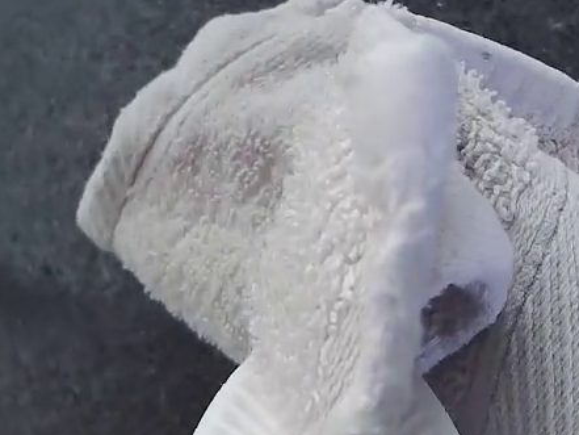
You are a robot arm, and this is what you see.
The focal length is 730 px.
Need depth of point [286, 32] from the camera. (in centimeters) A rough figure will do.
18
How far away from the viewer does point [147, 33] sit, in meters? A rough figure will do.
0.26
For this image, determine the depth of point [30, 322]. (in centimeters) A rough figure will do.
26
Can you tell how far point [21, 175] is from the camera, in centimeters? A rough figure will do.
28
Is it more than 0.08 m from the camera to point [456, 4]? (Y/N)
Y
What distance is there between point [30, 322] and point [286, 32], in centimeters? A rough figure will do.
15
